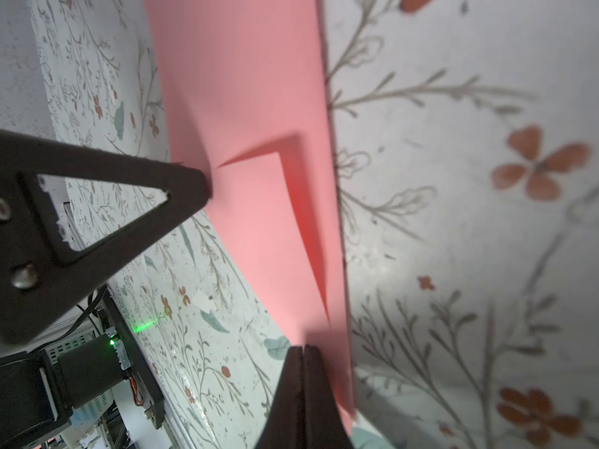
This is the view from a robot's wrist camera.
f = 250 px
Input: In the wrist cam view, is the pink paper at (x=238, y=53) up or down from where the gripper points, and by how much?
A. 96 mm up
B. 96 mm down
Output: A
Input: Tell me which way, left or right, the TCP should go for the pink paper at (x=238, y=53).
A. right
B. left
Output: B
